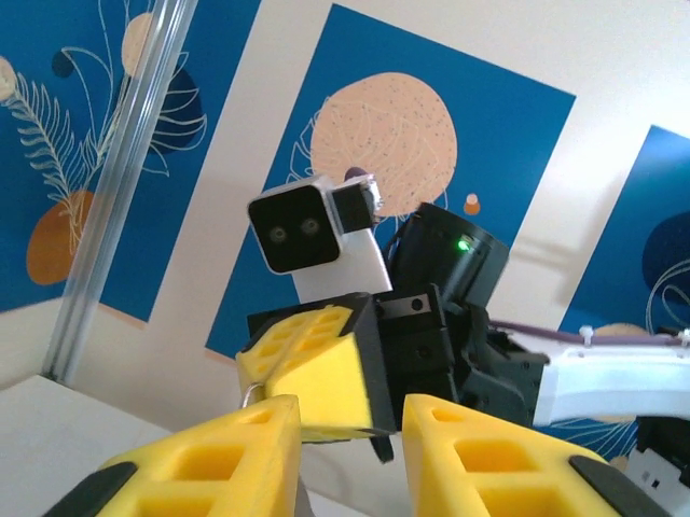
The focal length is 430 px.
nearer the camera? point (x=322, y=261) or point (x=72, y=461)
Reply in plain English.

Point (x=322, y=261), I think.

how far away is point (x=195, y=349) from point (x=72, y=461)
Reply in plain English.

They're about 23.8 cm apart.

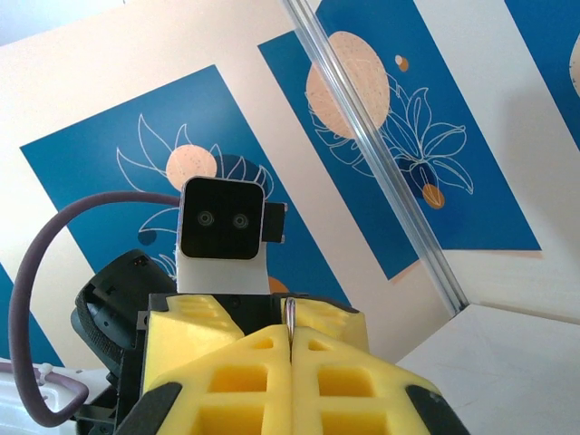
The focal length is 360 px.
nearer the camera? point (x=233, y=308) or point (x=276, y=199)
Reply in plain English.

Point (x=233, y=308), I think.

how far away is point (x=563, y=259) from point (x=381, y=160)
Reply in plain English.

They're about 39.6 cm apart.

